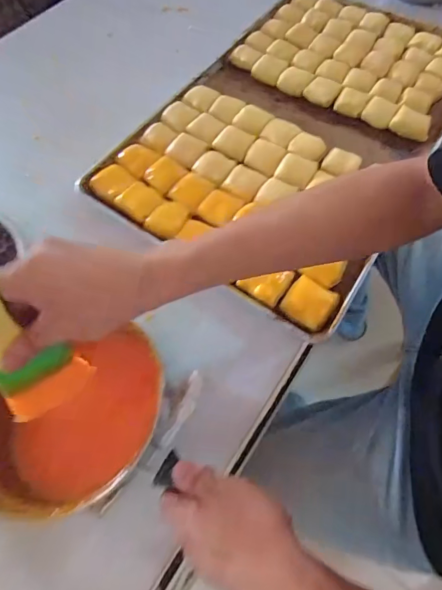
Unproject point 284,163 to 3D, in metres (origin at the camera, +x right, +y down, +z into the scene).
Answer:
(0.087, -0.181, 0.511)

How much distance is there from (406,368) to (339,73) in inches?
17.76

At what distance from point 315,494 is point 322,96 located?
52.1 cm

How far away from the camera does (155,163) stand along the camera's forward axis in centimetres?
54.8

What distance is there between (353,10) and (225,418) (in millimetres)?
679

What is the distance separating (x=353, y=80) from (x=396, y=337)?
69.0 centimetres

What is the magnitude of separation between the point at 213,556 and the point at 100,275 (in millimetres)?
194

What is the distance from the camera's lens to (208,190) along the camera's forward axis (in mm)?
528

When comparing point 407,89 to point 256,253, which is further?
point 407,89

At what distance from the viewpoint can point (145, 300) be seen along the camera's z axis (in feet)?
0.996

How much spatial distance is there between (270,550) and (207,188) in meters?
0.386

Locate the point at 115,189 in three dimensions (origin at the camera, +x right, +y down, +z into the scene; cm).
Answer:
(-13.9, -14.6, 54.2)

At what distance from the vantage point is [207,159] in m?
0.534

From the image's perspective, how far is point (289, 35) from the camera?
1.937 ft

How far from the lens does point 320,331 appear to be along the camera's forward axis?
1.459 ft

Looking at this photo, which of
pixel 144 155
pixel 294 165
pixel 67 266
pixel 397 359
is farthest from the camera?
pixel 397 359

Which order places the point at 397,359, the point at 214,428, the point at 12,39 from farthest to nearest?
the point at 397,359 → the point at 12,39 → the point at 214,428

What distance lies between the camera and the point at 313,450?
19.09 inches

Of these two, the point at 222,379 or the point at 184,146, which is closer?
the point at 222,379

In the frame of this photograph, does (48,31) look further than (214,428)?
Yes

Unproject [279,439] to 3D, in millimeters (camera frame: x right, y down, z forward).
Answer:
(72, 156, 495)

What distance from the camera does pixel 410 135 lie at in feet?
1.680

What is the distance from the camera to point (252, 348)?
478 mm
